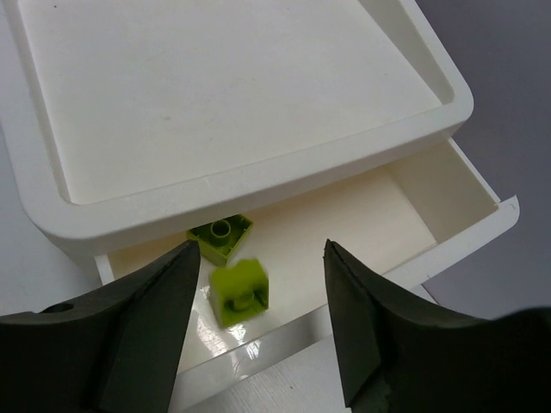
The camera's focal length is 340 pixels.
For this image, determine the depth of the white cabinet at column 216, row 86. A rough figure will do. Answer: 0.20 m, roughly.
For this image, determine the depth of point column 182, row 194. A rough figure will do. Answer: 0.16 m, roughly.
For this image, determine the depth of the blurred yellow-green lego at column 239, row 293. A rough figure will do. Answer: 0.21 m, roughly.
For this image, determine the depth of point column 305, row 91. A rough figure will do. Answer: 0.21 m, roughly.
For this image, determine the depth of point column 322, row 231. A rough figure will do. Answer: 0.26 m, roughly.
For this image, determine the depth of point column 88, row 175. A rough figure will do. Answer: 0.16 m, roughly.
